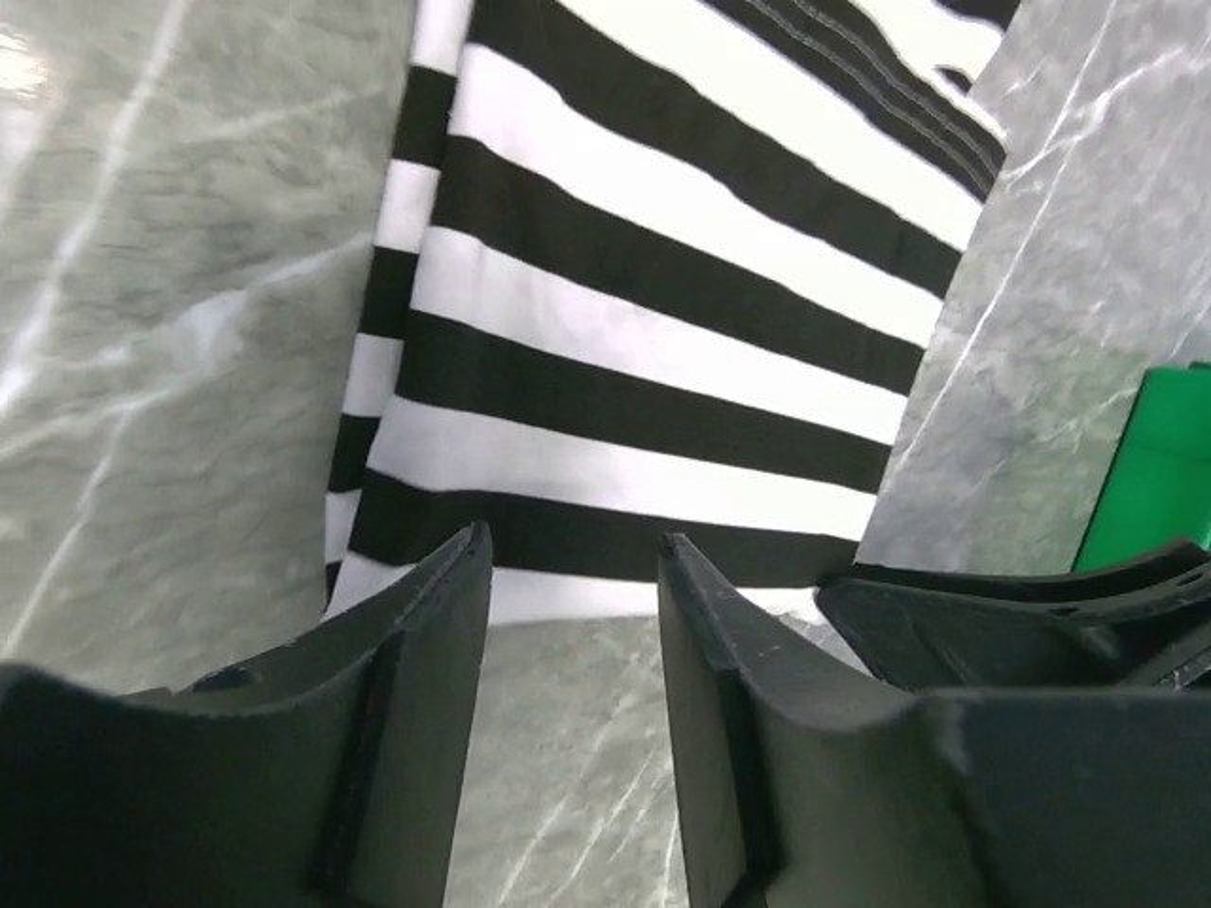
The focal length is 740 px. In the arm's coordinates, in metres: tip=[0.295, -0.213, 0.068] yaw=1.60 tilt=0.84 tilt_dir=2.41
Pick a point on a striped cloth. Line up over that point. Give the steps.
Striped cloth: at (674, 222)
Where the gripper would land: (472, 485)
Offset right in the image ~ 0.063 m
Offset up in the image ~ 0.062 m
Image right, in the arm's axes = (cos(yaw), sin(yaw)) = (cos(1.60), sin(1.60)) = (-0.029, 1.000)
Image up, in the arm's axes = (-sin(yaw), cos(yaw)) = (-1.000, -0.029)
Move = offset right * image right + offset up * image up = 0.063 * (-0.029, 1.000) + 0.062 * (-1.000, -0.029) = (-0.064, 0.061) m
Target = tip + move = (0.295, -0.213) + (-0.064, 0.061) = (0.231, -0.152) m
Distance to move = sqrt((-0.064)**2 + 0.061**2) = 0.088 m
Lined up to begin with (within 0.02 m)? 0.088 >= 0.02, so no
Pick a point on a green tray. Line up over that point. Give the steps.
Green tray: at (1155, 500)
Where the gripper would land: (472, 485)
Offset right in the image ~ 0.435 m
Offset up in the image ~ -0.095 m
Image right, in the arm's axes = (cos(yaw), sin(yaw)) = (cos(1.60), sin(1.60)) = (-0.029, 1.000)
Image up, in the arm's axes = (-sin(yaw), cos(yaw)) = (-1.000, -0.029)
Move = offset right * image right + offset up * image up = 0.435 * (-0.029, 1.000) + (-0.095) * (-1.000, -0.029) = (0.082, 0.438) m
Target = tip + move = (0.295, -0.213) + (0.082, 0.438) = (0.377, 0.225) m
Distance to move = sqrt(0.082**2 + 0.438**2) = 0.446 m
Lined up to begin with (within 0.02 m)? 0.446 >= 0.02, so no
